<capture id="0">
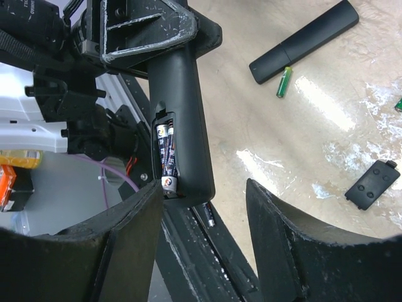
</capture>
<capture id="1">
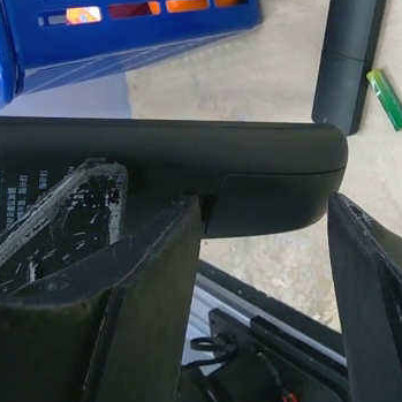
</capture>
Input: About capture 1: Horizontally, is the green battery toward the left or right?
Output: right
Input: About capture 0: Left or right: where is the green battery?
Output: right
